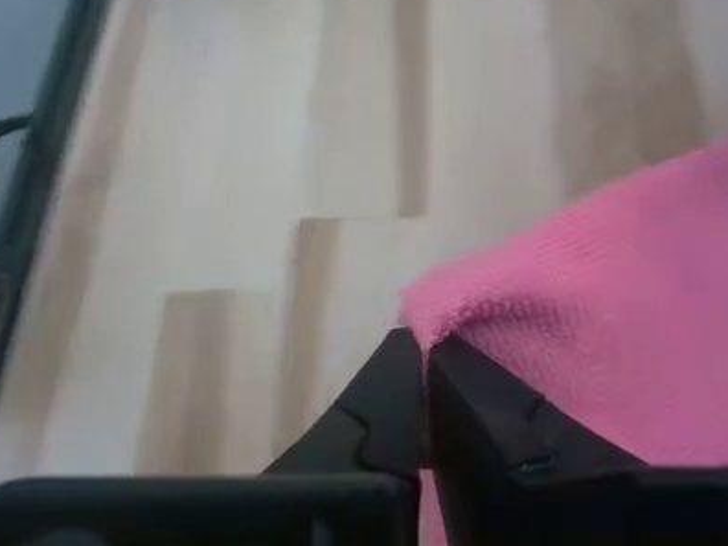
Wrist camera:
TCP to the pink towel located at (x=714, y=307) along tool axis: 2.0 in
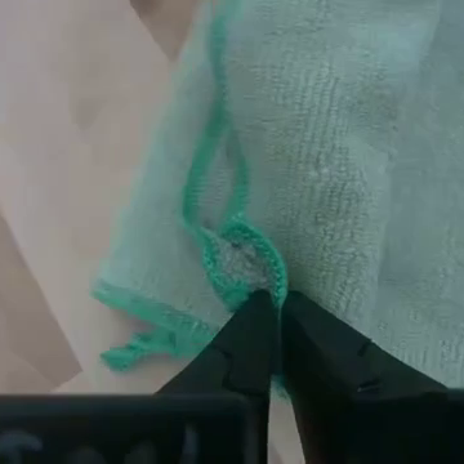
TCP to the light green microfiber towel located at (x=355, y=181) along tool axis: 0.9 in
